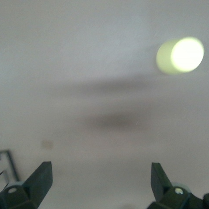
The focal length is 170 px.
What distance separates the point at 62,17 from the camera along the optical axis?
0.374 metres

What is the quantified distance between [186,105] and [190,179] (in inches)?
7.95

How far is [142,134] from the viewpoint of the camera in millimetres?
415

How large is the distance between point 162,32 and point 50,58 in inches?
10.16

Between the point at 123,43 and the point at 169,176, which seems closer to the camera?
the point at 123,43

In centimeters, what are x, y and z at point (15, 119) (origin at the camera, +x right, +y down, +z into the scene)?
(-22.6, 3.8, 43.9)

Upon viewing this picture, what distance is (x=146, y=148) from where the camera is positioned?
0.422m

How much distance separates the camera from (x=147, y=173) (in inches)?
17.20

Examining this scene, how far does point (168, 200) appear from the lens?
0.311 feet

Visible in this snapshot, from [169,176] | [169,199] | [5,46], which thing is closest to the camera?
[169,199]

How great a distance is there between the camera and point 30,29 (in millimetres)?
386

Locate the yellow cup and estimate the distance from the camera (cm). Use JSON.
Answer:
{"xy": [180, 55], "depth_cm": 29.0}

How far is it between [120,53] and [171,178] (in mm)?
347

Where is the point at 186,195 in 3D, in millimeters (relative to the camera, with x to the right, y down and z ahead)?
(49, 55, 98)

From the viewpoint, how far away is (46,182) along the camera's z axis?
0.139 meters

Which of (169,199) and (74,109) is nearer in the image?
(169,199)

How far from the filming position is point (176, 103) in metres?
0.389

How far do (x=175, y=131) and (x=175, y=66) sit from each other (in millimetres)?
175
